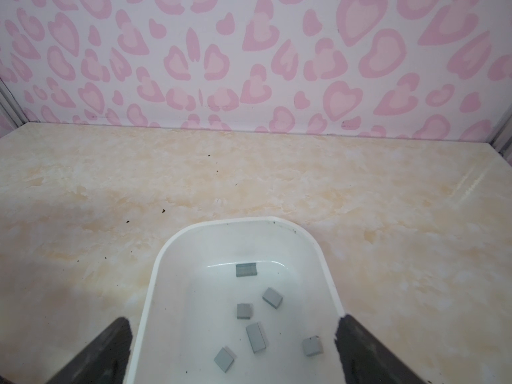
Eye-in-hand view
Prompt: Would it be wrong to say the part of the white tray @ [156, 277] is in the left half of the picture?
Response: no

Prompt: Placing a thin print of this photo face up on a lightbox and looking down, which side would the white tray @ [156, 277] appear on: right or left?
Response: left

